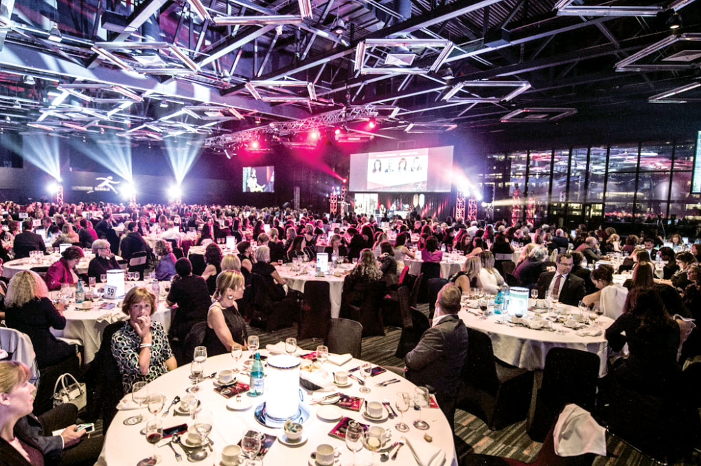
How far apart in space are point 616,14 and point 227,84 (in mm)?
7960

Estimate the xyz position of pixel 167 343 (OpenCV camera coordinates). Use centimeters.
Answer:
(-149, 90, 314)

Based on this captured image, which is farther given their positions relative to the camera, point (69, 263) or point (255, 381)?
point (69, 263)

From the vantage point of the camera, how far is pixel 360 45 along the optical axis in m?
6.43

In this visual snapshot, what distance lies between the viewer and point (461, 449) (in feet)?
9.48

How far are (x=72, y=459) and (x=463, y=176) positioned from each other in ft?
54.4

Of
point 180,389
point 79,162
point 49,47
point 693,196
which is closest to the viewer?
point 180,389

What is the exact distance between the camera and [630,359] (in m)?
3.81

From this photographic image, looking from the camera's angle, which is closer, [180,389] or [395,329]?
[180,389]

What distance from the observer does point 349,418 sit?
2346mm

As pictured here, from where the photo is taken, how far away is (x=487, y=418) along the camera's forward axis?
3.75 m

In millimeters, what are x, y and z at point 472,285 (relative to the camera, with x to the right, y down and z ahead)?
(1727, 768, 6118)

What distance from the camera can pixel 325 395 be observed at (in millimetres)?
2598

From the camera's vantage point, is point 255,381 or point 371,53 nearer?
point 255,381

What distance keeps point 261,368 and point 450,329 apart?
147cm

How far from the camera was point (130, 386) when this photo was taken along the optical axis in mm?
2853

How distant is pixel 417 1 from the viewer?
610 cm

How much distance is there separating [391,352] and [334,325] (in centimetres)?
228

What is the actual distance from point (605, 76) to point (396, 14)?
566 cm

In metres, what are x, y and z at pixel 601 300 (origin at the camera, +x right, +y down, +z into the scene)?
(3.05, 0.84, 5.35)

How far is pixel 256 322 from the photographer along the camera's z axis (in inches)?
259

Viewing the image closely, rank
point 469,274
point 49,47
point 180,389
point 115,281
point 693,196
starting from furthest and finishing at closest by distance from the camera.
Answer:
point 693,196
point 49,47
point 469,274
point 115,281
point 180,389

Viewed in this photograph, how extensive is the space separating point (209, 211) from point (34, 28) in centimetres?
1324
